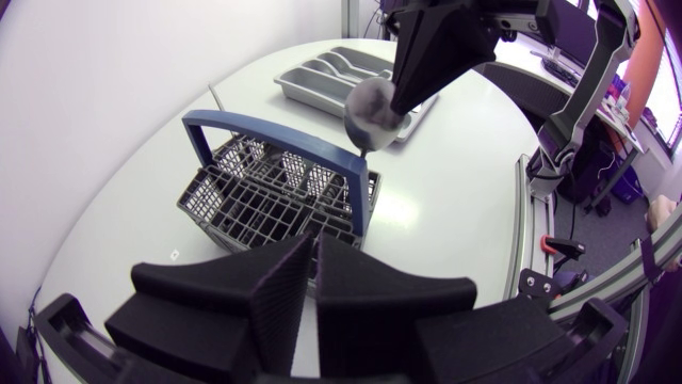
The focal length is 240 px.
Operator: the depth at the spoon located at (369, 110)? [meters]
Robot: 0.151m
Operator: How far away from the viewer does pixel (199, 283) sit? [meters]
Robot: 0.039m
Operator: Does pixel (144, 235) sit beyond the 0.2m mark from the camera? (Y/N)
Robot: Y
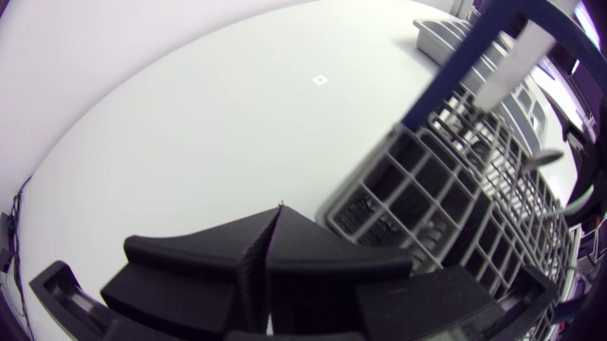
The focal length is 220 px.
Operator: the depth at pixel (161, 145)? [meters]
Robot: 0.239m
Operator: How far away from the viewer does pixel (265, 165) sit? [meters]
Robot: 0.224m
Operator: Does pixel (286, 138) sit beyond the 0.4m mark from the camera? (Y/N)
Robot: N
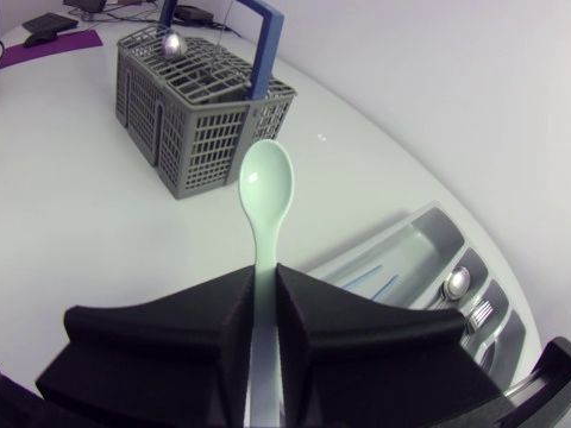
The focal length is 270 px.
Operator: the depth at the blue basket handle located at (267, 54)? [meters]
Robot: 0.211m
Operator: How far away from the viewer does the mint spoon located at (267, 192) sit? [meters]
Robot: 0.111m
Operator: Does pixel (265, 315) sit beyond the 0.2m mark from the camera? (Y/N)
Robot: N
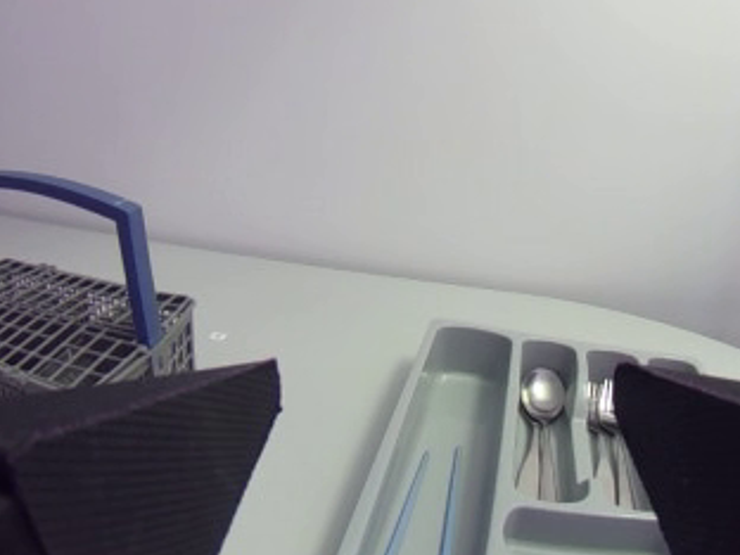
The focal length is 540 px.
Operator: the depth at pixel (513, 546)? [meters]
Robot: 0.316m
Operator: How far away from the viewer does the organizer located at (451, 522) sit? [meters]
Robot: 0.352m
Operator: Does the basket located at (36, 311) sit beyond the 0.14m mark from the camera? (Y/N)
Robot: Y
